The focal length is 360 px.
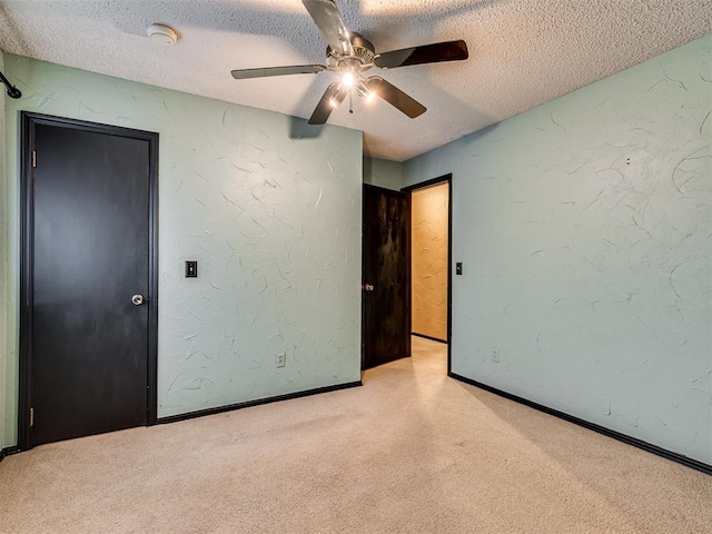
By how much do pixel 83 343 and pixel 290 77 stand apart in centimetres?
233

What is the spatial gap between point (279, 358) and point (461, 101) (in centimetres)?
263

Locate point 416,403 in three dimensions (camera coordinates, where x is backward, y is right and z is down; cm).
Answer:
(-308, 52, 117)

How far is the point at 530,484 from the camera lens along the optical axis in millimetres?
1940

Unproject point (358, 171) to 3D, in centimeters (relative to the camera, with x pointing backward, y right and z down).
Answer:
(-357, 3, -95)

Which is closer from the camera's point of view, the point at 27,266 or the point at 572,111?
the point at 27,266

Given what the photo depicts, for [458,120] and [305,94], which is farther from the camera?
[458,120]

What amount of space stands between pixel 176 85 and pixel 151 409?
2403mm

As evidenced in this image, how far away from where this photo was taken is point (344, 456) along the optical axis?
222 centimetres

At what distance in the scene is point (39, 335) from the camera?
234 centimetres

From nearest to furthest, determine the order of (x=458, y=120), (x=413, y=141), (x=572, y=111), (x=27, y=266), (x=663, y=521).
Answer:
(x=663, y=521)
(x=27, y=266)
(x=572, y=111)
(x=458, y=120)
(x=413, y=141)

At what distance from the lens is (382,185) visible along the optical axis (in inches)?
181

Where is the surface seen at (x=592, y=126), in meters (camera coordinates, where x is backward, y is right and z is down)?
(-2.61, 1.72, -1.03)

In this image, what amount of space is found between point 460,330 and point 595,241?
5.18 feet

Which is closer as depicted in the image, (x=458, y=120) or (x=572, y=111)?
(x=572, y=111)

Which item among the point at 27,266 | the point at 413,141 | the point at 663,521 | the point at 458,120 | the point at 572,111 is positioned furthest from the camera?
the point at 413,141

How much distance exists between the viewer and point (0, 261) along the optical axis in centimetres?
216

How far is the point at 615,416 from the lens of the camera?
8.11 ft

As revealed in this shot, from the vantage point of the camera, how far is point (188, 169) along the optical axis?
2.77 metres

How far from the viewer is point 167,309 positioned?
2682 millimetres

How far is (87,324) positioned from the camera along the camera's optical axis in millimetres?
2471

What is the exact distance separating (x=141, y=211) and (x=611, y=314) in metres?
3.43

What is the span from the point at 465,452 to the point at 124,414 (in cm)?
239
